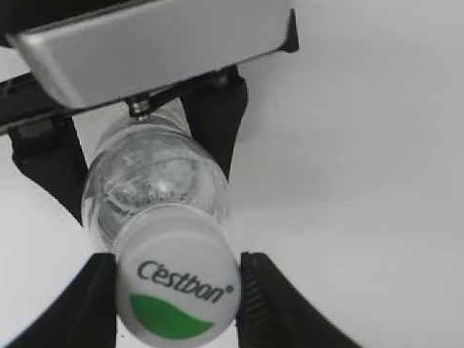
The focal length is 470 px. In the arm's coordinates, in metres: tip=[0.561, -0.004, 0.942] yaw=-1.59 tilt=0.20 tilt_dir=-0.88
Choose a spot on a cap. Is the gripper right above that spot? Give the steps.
Cap: pixel (178, 290)
Going straight down, the gripper lands at: (179, 290)
Error right in the picture ~ -0.002 m
Error up in the picture ~ 0.006 m
Picture right, in the arm's axes = (cos(yaw), sin(yaw)) = (cos(-1.59), sin(-1.59)) = (-0.019, -1.000)
Picture up, in the arm's axes = (-sin(yaw), cos(yaw)) = (1.000, -0.019)
Move = error right * picture right + error up * picture up = -0.002 * (-0.019, -1.000) + 0.006 * (1.000, -0.019) = (0.006, 0.002) m
New position = tip + move = (0.561, -0.004) + (0.006, 0.002) = (0.567, -0.002) m
Distance to move = sqrt(0.006**2 + 0.002**2) = 0.006 m
Lined up (within 0.02 m)? 0.006 < 0.02, so yes
